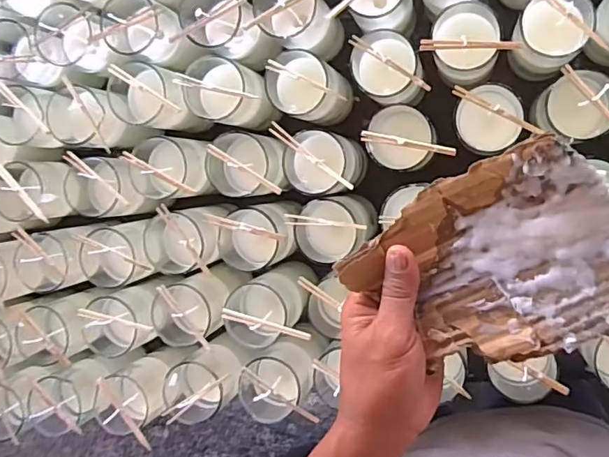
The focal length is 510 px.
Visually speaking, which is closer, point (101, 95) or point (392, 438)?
point (392, 438)

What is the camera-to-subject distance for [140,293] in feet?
2.089

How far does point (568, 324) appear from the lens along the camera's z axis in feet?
0.978

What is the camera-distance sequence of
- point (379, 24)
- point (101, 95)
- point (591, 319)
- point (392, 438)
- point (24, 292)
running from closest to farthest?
1. point (591, 319)
2. point (392, 438)
3. point (379, 24)
4. point (101, 95)
5. point (24, 292)

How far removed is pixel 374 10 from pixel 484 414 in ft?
1.569

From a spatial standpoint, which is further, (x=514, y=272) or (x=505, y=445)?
(x=505, y=445)

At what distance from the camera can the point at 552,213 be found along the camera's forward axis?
29.7 cm

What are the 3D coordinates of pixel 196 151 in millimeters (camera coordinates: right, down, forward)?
(-111, -84, 559)

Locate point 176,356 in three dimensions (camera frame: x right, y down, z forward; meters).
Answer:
(-0.143, 0.145, 0.636)

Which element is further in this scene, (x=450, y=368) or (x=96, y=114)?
(x=96, y=114)

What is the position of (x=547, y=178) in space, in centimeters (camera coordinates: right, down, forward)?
(14.7, -3.0, 29.0)

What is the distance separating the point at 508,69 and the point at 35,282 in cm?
59.9

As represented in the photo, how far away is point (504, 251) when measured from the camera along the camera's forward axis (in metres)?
0.313

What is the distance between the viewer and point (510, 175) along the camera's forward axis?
0.972 ft

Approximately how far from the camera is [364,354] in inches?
12.75

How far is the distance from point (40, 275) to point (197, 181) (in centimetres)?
23.2

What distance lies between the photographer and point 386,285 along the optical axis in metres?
0.328

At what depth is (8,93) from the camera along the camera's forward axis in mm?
595

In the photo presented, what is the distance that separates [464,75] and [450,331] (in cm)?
30.2

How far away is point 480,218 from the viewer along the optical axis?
31.6 centimetres

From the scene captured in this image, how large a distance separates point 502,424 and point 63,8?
2.190 feet

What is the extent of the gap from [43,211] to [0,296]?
4.19 inches

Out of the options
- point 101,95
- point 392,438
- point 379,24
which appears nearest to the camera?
point 392,438
